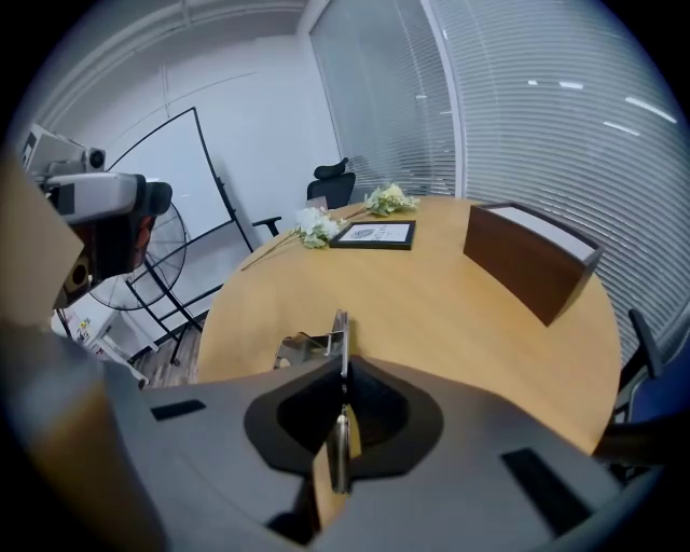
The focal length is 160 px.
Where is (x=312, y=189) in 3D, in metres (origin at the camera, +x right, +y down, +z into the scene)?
(-0.320, -0.778, 1.345)

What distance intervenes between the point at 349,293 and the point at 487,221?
0.25 meters

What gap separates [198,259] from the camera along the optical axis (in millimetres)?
1224

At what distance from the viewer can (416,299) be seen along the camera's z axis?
22.3 centimetres

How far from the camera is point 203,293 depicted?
4.362 feet

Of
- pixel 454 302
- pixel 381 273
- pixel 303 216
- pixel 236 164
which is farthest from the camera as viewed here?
pixel 236 164

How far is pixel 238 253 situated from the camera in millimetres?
1372

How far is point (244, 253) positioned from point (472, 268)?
1680 mm

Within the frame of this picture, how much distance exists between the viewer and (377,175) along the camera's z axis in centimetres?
104.4

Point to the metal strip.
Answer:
[340,329]

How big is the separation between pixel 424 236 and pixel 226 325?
1.532ft

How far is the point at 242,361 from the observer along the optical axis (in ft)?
0.62

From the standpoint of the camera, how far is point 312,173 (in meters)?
1.34

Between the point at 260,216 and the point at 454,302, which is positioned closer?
the point at 454,302

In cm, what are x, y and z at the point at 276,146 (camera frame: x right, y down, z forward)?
(-62.8, -114.4, 114.4)

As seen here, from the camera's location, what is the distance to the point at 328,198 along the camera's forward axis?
1256 millimetres

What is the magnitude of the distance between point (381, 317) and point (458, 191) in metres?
0.75

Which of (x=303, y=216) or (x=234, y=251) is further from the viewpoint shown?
(x=234, y=251)
